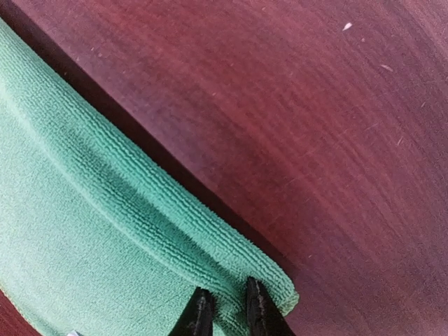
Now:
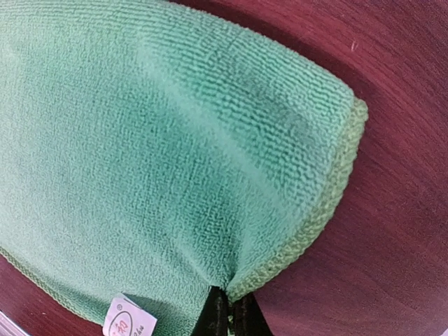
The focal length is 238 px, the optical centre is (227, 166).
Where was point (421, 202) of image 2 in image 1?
[413, 263]
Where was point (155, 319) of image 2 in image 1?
out of view
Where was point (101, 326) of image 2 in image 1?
out of view
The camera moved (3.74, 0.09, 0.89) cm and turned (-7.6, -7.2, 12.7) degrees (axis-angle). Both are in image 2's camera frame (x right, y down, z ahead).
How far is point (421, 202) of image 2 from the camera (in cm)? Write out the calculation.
In image 1: (413, 263)
Lens distortion: too large to triangulate
Depth ~ 7.3 cm
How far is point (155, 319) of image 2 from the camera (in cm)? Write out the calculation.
In image 1: out of view, so can't triangulate
Depth ~ 9.6 cm
